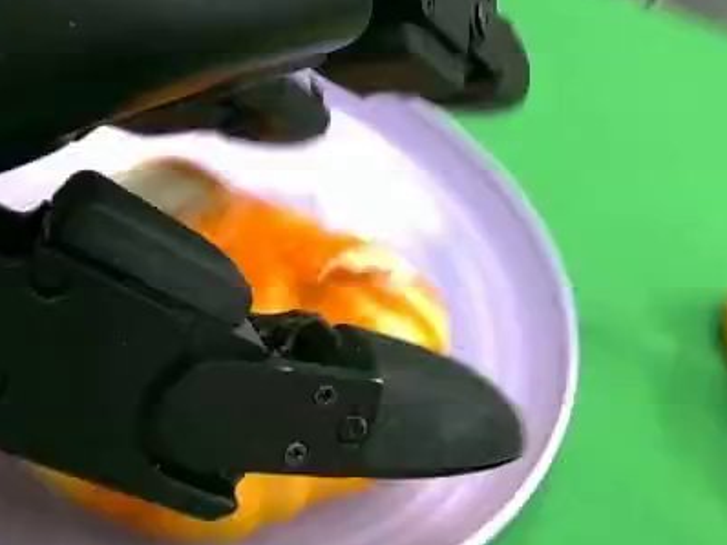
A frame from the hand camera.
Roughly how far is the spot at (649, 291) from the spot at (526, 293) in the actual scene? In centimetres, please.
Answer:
7.6 centimetres
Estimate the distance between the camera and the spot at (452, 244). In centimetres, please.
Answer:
24.7 centimetres
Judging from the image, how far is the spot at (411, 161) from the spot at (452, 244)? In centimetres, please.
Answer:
3.6 centimetres
